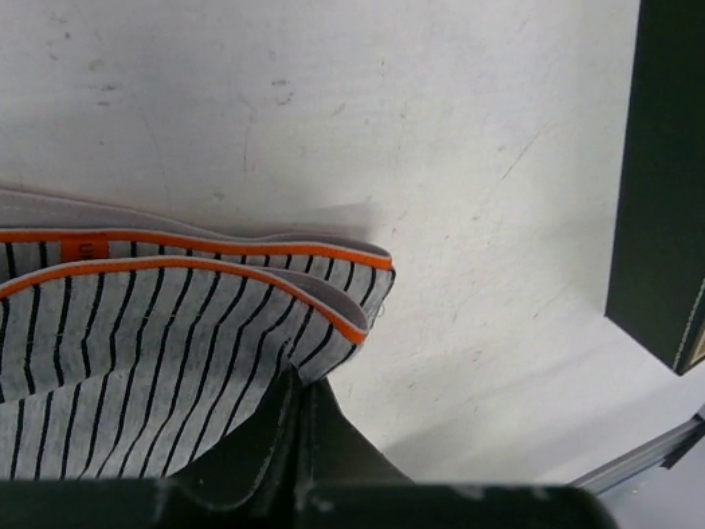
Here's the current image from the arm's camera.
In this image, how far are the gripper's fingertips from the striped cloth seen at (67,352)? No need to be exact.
~0.06m
